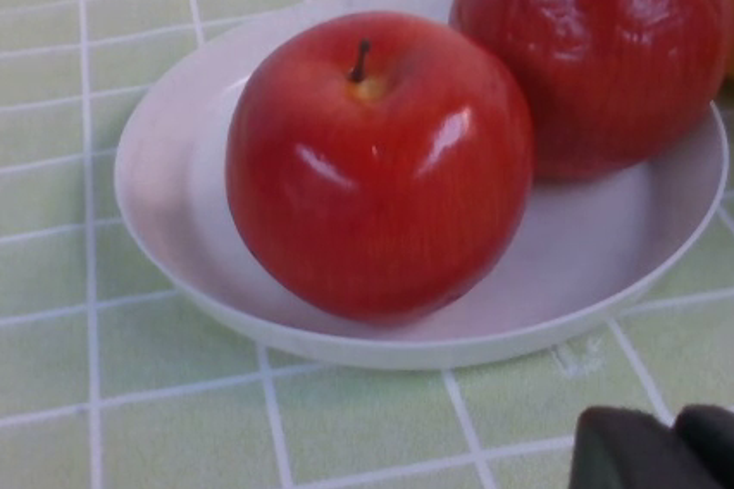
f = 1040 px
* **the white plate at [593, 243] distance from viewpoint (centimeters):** 30.9
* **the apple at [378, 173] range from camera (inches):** 9.6
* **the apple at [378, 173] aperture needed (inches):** 3.0
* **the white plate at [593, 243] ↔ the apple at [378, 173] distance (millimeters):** 98
